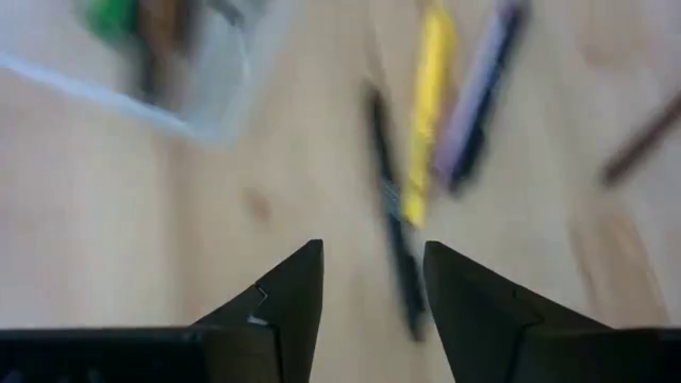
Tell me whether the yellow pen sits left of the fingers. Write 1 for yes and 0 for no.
0
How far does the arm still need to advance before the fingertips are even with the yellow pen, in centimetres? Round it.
~15 cm
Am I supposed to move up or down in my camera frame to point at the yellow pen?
Up
